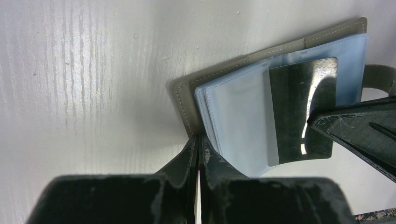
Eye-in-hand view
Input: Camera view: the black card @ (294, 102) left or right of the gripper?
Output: right
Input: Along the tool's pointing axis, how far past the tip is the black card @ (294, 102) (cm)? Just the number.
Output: 2.4
